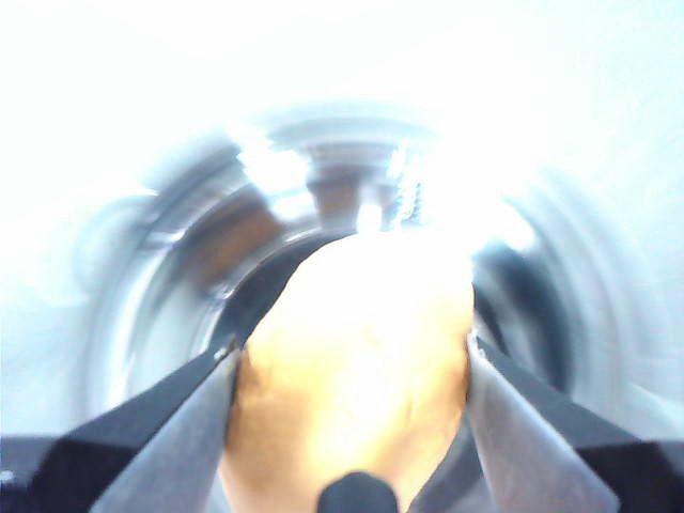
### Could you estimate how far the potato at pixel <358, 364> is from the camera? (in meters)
Looks like 0.111 m.

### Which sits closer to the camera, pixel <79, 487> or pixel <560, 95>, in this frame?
Pixel <79, 487> is the nearer one.

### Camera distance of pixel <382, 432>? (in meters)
Its depth is about 0.104 m.

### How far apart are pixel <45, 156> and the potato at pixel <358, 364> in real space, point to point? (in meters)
My estimate is 0.390 m.

